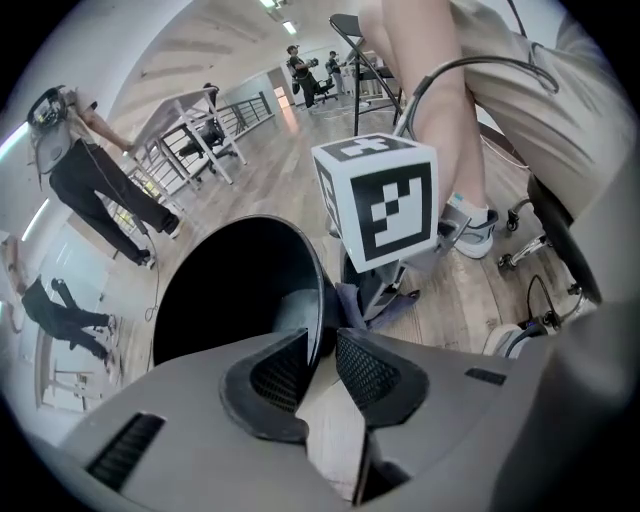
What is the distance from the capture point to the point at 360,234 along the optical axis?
8.3 centimetres

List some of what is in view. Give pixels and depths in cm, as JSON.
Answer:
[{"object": "cloth", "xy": [353, 299], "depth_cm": 17.0}, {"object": "bin", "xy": [231, 291], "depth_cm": 22.2}]

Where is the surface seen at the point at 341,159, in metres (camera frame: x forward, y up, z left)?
(0.071, 0.051, -0.011)

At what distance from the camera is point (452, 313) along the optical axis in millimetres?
237

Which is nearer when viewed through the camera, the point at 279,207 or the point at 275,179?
the point at 279,207

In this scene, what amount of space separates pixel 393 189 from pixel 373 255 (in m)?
0.040

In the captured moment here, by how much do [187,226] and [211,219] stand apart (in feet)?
1.083

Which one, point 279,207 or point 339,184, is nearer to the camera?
point 339,184

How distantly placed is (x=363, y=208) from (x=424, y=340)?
299mm

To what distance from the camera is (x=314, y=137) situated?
3.425 feet

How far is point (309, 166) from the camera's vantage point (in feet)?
2.460

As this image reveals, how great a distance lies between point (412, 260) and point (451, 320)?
266 millimetres

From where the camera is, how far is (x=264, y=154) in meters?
1.159

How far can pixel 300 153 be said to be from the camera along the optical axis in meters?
0.908

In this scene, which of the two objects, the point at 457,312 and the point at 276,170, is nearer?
the point at 457,312

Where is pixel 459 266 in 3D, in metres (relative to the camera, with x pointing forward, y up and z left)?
(0.278, -0.024, -0.321)

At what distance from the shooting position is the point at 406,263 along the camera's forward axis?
99mm

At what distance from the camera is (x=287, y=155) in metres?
0.958
